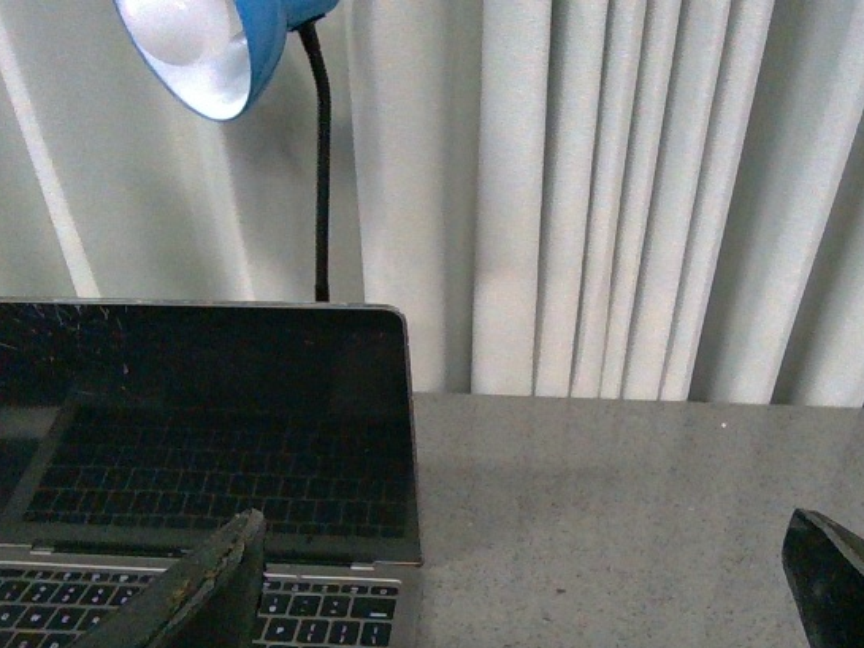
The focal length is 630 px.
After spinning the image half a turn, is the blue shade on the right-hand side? yes
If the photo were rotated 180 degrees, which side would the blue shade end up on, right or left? right
